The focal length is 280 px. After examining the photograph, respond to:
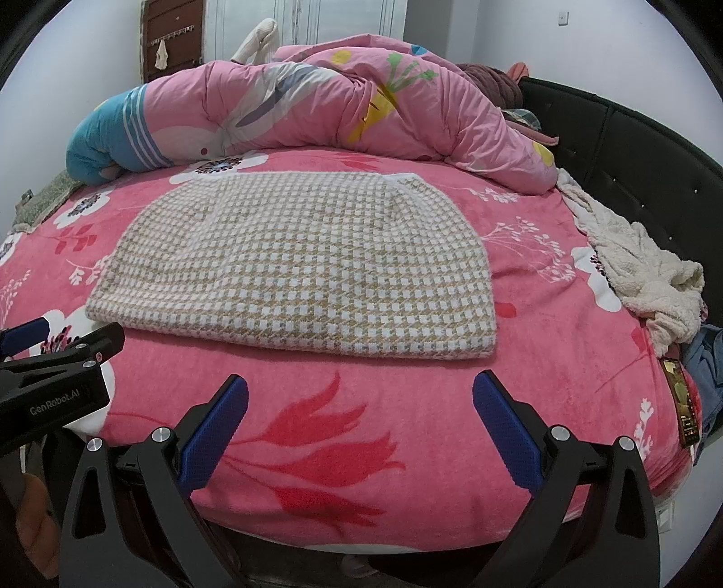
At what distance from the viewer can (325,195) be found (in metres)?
0.318

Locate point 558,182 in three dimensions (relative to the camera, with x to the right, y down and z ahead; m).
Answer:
(0.586, -0.340, 0.602)

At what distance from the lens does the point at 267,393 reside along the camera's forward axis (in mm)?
207

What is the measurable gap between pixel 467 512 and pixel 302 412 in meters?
0.150

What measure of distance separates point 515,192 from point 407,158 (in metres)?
0.288

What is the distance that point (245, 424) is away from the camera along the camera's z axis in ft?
0.610

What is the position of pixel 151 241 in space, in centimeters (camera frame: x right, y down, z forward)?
(-25.6, -7.2, 27.0)

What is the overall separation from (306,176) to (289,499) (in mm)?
371

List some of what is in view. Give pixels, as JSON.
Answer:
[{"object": "cream fleece blanket", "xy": [633, 271]}]

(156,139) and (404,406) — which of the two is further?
(156,139)

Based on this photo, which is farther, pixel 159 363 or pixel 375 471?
pixel 159 363

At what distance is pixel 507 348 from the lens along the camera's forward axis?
0.823 feet

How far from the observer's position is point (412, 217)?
0.319m

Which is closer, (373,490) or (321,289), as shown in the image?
(373,490)

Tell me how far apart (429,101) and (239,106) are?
463mm

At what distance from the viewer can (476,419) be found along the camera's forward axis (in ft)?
0.655

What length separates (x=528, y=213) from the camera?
19.38 inches

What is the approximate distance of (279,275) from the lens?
9.63 inches
